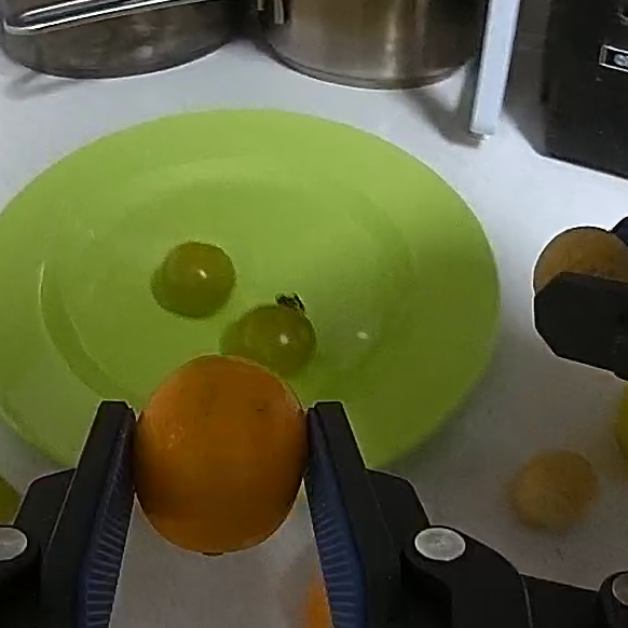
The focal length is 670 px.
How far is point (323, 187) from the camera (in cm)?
31.7
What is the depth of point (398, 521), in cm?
8.4
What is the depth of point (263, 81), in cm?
41.7
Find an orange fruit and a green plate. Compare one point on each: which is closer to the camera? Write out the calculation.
Orange fruit: pixel (217, 451), depth ≈ 10.2 cm
Green plate: pixel (319, 213), depth ≈ 30.8 cm
Comparison: 10.2 < 30.8
Answer: orange fruit
